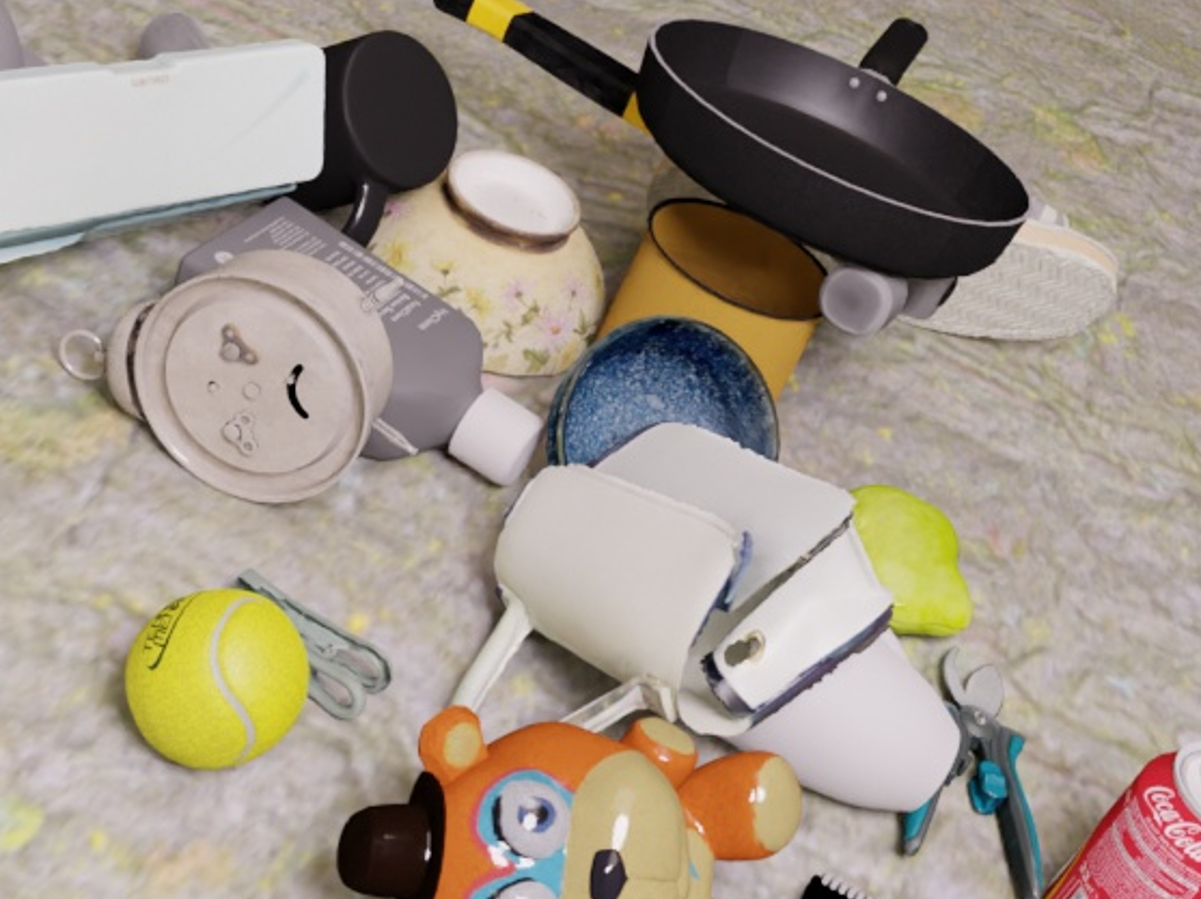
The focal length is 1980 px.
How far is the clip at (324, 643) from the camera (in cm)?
78.4
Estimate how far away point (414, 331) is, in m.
0.89
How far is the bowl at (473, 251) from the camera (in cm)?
101.3
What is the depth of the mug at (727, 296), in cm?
99.9
